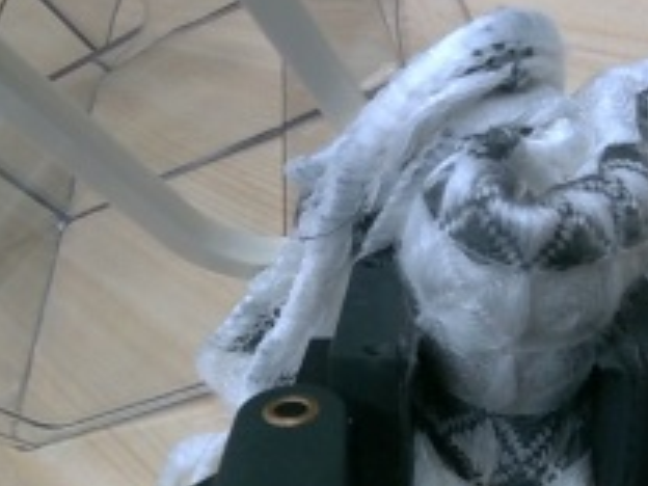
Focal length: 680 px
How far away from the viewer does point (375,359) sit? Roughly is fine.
About 7 cm from the camera.
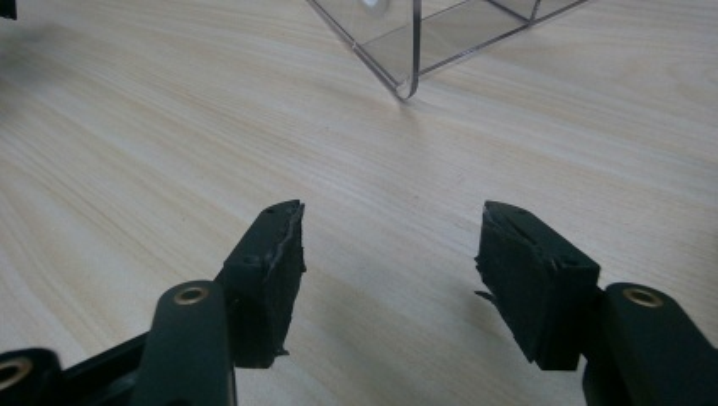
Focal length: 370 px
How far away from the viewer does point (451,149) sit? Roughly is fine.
About 15 cm from the camera.
